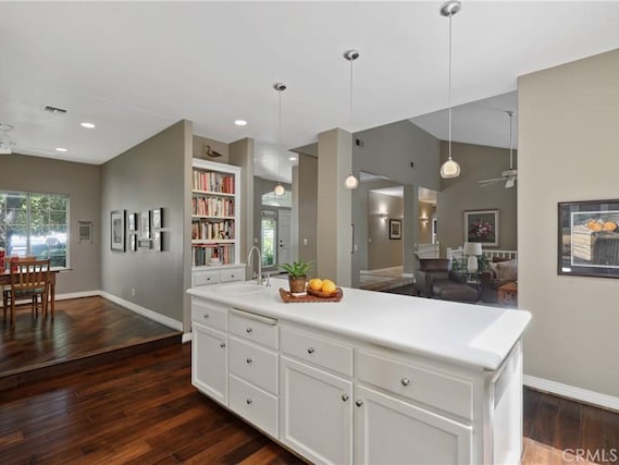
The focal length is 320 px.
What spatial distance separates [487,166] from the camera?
8276 millimetres

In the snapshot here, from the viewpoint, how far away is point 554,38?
236cm

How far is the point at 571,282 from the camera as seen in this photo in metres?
2.65

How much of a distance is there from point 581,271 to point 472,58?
1912 millimetres

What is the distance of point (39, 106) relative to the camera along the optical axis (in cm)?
356

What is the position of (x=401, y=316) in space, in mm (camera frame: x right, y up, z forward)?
(504, -458, 1769)

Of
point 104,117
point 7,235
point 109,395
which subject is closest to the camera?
point 109,395

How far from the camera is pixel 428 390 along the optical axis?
1.32 meters

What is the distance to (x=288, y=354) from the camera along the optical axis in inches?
72.5

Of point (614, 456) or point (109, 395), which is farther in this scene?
point (109, 395)

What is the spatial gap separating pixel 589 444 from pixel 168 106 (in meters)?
4.61

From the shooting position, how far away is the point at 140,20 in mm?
2141

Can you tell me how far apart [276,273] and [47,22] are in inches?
299

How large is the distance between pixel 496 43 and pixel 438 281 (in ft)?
14.1

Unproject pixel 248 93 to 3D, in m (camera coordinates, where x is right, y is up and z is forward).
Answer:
(-0.63, 1.43, 3.29)

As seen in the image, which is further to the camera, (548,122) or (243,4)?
(548,122)

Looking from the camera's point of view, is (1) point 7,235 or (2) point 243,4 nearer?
(2) point 243,4

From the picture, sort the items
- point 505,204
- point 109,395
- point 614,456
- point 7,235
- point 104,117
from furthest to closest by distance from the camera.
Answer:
point 505,204 → point 7,235 → point 104,117 → point 109,395 → point 614,456

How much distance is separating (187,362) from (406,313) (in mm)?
2593

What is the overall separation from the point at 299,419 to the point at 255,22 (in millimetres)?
2520

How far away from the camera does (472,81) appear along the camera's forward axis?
300 cm

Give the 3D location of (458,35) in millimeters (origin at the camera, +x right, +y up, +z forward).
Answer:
(1065, 1410, 2324)

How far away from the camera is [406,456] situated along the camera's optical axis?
1.39m
